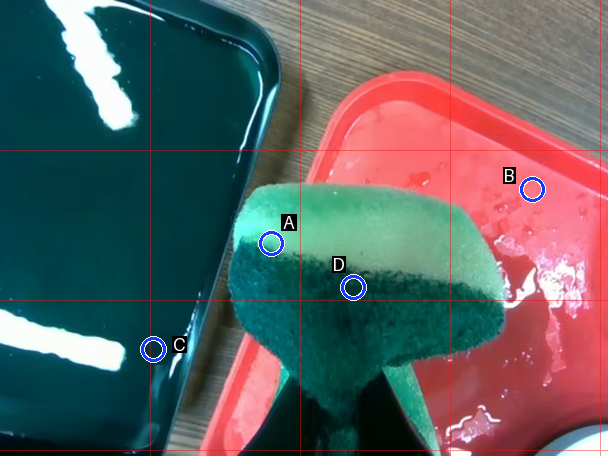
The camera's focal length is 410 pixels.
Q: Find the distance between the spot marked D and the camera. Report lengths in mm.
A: Approx. 68 mm.
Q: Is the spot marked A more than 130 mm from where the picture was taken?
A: Nope.
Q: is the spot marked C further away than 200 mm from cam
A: Yep.
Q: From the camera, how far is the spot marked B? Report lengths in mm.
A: Approx. 254 mm.
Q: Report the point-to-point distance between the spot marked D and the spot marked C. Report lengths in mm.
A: Approx. 220 mm.
